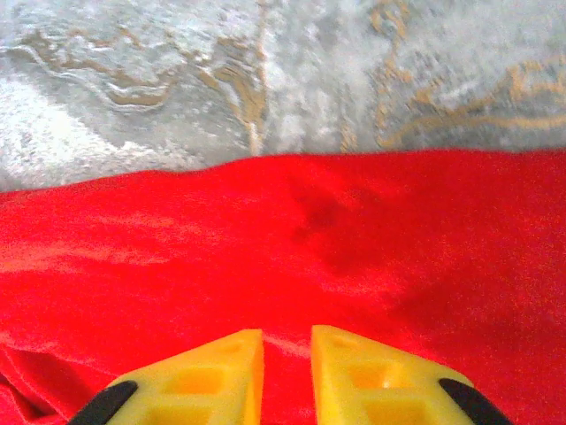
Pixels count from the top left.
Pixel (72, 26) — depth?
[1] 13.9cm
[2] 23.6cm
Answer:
1
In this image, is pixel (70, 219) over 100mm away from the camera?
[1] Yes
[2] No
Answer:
1
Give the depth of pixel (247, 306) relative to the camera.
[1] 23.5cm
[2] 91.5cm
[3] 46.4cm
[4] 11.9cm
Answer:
4
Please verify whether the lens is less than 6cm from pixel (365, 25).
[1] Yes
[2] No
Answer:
2
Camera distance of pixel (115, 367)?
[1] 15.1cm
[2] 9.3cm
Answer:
1
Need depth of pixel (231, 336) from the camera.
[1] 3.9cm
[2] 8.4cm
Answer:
2
